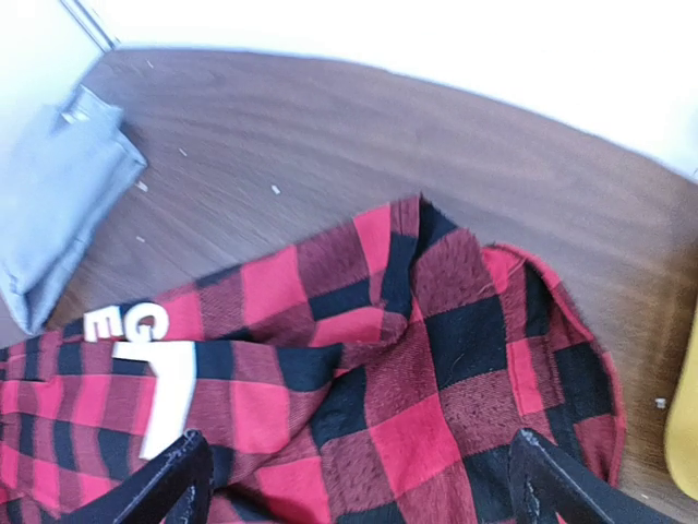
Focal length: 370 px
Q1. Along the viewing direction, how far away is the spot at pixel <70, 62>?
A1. Roughly 44.4 cm from the viewpoint.

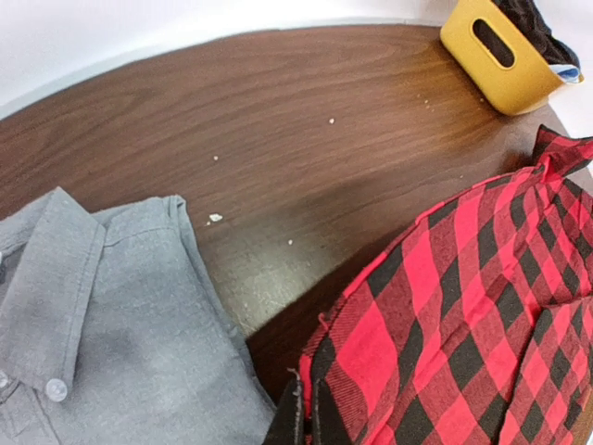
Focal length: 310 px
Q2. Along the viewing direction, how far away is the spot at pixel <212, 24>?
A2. Roughly 26.7 cm from the viewpoint.

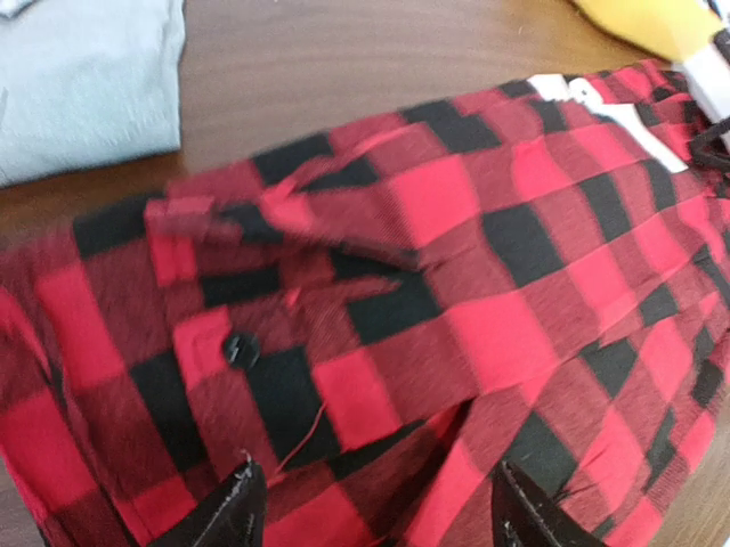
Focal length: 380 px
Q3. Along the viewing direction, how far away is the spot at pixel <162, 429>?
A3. Roughly 11.0 cm from the viewpoint.

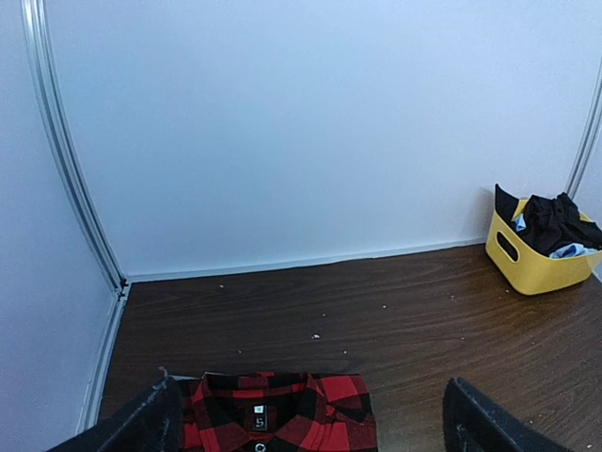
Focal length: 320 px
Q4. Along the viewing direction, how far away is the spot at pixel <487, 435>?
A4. Roughly 6.2 cm from the viewpoint.

